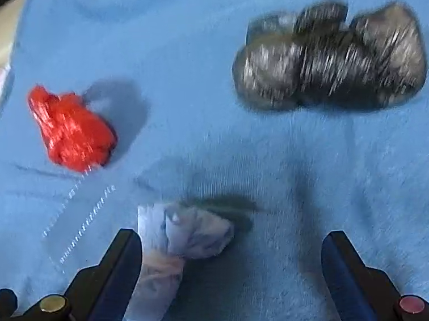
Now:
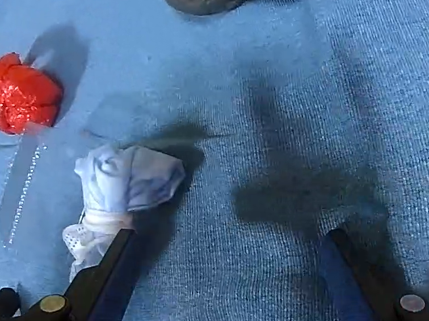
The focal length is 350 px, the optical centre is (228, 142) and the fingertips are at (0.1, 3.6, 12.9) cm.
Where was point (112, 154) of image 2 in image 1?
[179, 209]
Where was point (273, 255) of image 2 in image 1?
[297, 303]
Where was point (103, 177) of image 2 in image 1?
[172, 226]
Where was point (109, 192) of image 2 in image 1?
[174, 239]
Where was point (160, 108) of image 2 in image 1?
[216, 179]
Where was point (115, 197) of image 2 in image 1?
[177, 244]
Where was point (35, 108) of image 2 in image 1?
[91, 149]
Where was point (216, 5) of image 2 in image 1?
[279, 107]
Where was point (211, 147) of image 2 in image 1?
[259, 219]
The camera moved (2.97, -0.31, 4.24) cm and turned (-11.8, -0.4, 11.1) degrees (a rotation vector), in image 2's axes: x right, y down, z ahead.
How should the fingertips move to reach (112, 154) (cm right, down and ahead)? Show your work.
In image 1: (179, 209)
Lens distortion: small
Corrected for the turn = (179, 209) rotated by (11.8, 0.4, -11.1) degrees = (189, 144)
Shift in x = 189 - 112 = 77 px
Pixels from centre = 189 - 228 = -39 px
Depth = (focal length * move right - pixels from centre * move ahead) / shift = (350 * 2.97 - (-39) * 4.24) / 77 = (1039.5 - (-165.36)) / 77 = 1204.86 / 77 = 15.6 cm
Right of the camera ≈ -5.4 cm
Down from the camera ≈ 0.5 cm
From the fingertips = (right, down, depth) - fingertips = (-5.4, 0.5, 15.6) - (0.1, 3.6, 12.9) = (-5.5, -3.1, 2.7) cm
If I closed now, would that point be between the fingertips? no
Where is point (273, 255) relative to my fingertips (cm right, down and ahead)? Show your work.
In image 1: (297, 303)
Lens distortion: too large to triangulate
Estimated depth ≈ 12.6 cm
Right of the camera ≈ 1.7 cm
Down from the camera ≈ 4.2 cm
From the fingertips = (right, down, depth) - fingertips = (1.7, 4.2, 12.6) - (0.1, 3.6, 12.9) = (1.6, 0.6, -0.3) cm
If I closed now, would that point be between the fingertips? yes
